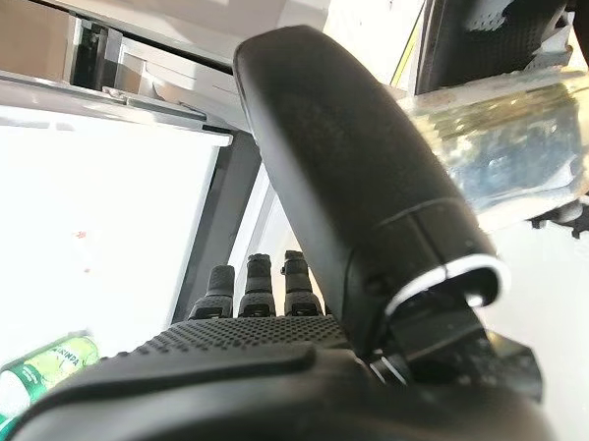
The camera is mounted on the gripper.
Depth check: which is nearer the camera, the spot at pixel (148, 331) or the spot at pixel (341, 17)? the spot at pixel (341, 17)
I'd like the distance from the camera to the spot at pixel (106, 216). approx. 17.0in
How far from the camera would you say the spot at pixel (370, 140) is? approx. 2.5in
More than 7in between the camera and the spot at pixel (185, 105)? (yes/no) yes
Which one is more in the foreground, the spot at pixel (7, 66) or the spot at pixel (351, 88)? the spot at pixel (351, 88)
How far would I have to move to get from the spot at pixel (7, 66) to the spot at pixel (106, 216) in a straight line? approx. 10.9in
